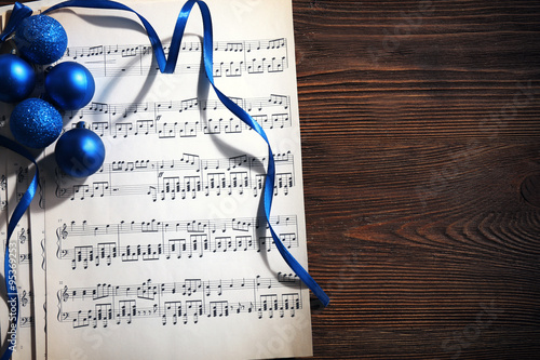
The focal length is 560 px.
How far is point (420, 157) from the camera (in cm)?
47.0
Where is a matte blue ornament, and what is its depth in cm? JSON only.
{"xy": [79, 151], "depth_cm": 43.0}
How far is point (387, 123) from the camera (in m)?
0.471
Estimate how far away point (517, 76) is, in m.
0.477
